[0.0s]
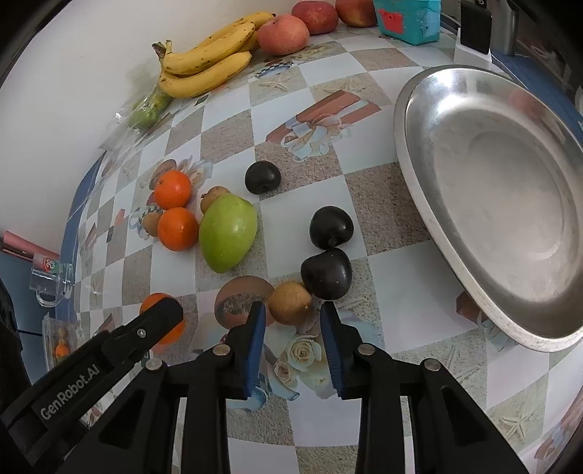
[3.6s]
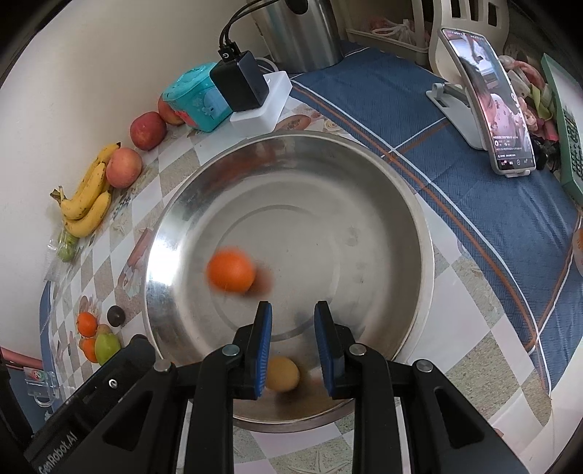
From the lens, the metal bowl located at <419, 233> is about 12 cm away.
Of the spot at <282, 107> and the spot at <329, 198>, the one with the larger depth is the spot at <282, 107>.
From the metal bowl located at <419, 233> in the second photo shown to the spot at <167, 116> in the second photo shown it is 41 cm.
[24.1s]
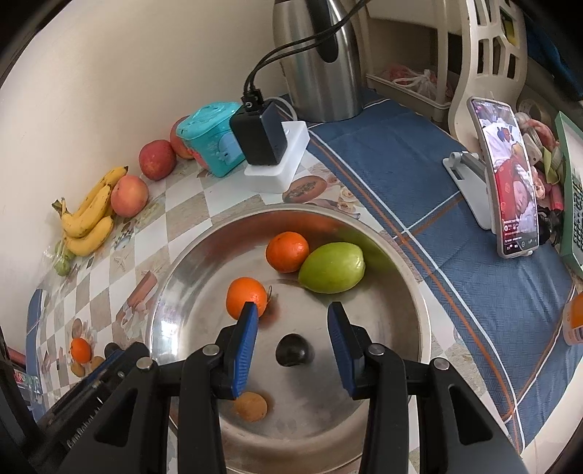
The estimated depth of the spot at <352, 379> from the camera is 7 cm.
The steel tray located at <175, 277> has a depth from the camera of 19 cm.
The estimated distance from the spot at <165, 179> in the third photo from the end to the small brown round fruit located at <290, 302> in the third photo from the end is 16 cm.
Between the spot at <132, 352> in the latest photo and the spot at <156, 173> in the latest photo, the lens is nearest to the spot at <132, 352> in the latest photo.
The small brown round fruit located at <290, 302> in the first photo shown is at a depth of 12 cm.
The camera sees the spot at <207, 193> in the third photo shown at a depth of 28 cm.
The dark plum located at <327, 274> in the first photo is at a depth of 12 cm.
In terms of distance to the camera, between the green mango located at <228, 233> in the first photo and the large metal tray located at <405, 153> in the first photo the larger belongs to the green mango.
